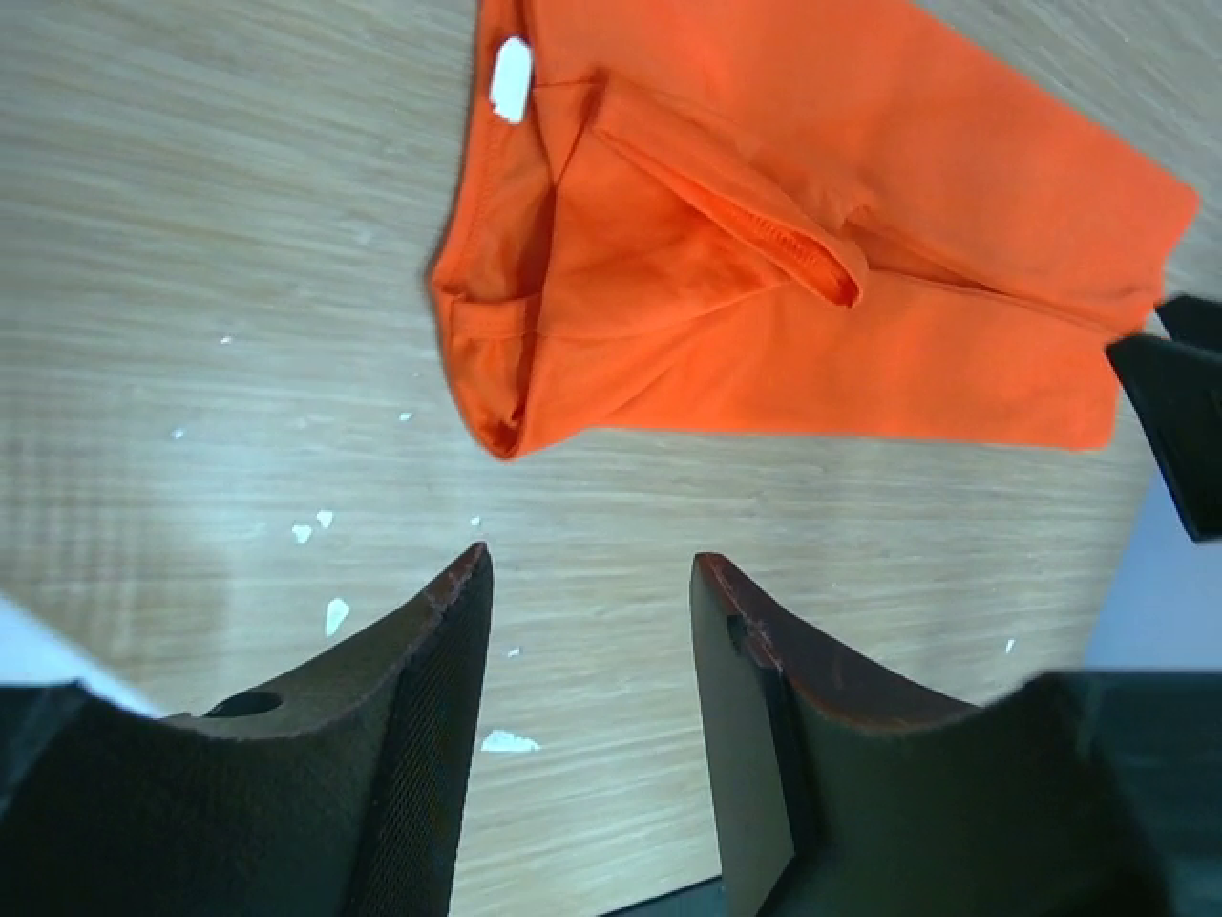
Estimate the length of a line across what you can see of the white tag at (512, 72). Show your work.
Real span ≈ 2.9 cm
Edge pixels: (504, 120), (518, 39)
Span in the image = √((518 - 504)² + (120 - 39)²) = 82 px
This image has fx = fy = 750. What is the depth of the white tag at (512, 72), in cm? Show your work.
Depth = focal length × real span / span in the image = 750 × 2.9 / 82 = 26.5 cm
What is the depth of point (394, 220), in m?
0.281
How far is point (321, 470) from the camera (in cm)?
29.5
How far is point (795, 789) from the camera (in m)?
0.069
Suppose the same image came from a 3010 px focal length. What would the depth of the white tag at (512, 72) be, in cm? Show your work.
Depth = focal length × real span / span in the image = 3010 × 2.9 / 82 = 106.5 cm
